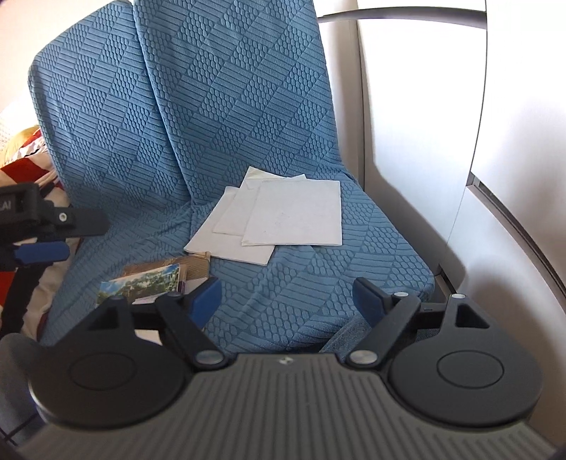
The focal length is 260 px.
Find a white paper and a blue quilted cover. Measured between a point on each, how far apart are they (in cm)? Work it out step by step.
White paper: pixel (292, 211), depth ≈ 47.0 cm
Blue quilted cover: pixel (156, 112), depth ≈ 42.6 cm
Difference across the image ≈ 31.9 cm
Depth difference = 47.0 - 42.6 = 4.4 cm
Total distance = √(difference across the image² + depth difference²) = √(31.9² + 4.4²) = 32.2 cm
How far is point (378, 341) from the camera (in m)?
0.06
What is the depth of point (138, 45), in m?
0.35
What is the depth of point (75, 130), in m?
0.40
